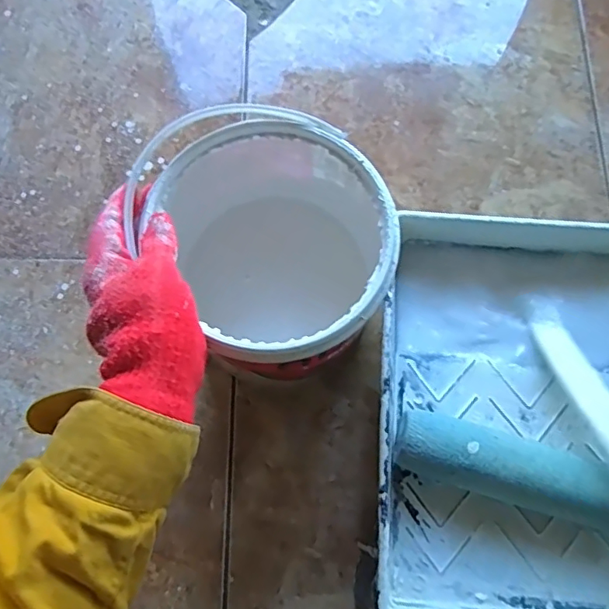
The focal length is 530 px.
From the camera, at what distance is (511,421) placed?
0.490 meters

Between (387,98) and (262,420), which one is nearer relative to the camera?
(262,420)

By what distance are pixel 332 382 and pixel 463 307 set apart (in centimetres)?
15.1

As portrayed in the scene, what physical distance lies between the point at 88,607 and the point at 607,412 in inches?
15.45

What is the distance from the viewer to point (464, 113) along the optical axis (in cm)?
61.2

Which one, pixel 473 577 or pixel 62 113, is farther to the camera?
pixel 62 113

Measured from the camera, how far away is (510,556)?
451 millimetres

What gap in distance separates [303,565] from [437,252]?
32.6 cm

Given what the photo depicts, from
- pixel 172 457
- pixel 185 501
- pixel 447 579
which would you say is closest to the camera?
pixel 172 457

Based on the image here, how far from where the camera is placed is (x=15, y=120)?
61.0 cm

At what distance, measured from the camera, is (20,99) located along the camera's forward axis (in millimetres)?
619

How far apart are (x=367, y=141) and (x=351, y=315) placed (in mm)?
313

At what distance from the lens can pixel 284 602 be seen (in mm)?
476

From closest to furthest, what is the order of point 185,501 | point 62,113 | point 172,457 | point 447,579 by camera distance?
point 172,457 < point 447,579 < point 185,501 < point 62,113

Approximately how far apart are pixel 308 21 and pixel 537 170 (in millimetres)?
326

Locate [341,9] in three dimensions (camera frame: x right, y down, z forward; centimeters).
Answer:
(4.5, -36.1, 64.9)

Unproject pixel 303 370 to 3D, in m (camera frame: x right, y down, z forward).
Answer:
(-0.001, 0.052, 0.422)

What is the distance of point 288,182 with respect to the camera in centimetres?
46.4

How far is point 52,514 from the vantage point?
0.949 ft

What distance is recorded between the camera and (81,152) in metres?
0.600

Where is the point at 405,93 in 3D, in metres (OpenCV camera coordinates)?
(0.117, -0.246, 0.617)

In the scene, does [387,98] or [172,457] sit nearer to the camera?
[172,457]

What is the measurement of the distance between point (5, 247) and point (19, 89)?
0.199 metres
